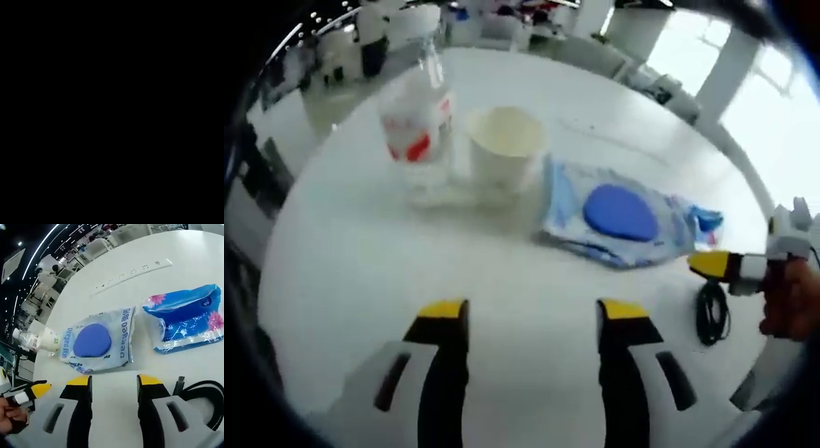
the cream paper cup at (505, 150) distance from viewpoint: 0.141 m
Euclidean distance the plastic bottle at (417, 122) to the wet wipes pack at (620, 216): 0.218 m
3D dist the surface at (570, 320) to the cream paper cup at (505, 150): 0.154 m
